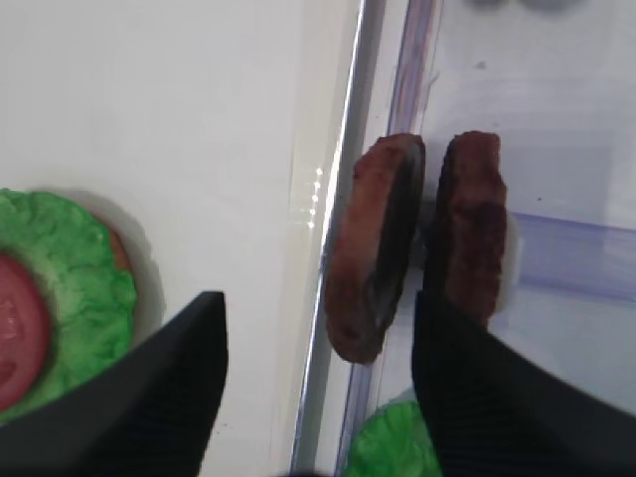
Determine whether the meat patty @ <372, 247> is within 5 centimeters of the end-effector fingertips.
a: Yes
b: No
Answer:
a
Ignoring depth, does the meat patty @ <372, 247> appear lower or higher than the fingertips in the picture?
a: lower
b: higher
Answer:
b
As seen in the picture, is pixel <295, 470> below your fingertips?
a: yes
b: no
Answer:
a
